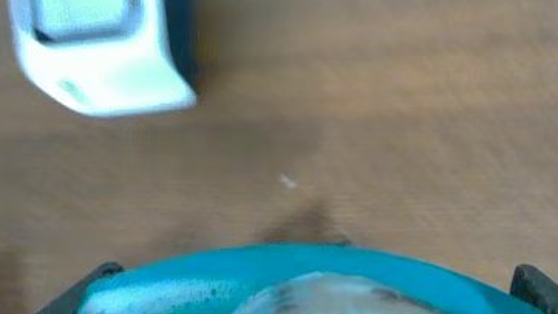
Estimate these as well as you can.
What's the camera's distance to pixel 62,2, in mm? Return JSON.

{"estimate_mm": 290}

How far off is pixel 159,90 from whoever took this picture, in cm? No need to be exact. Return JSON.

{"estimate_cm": 32}

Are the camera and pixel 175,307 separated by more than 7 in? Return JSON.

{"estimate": false}

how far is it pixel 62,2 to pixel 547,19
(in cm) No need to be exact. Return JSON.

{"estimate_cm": 29}

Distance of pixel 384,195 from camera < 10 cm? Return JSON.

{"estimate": false}

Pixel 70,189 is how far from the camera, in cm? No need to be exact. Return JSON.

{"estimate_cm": 35}

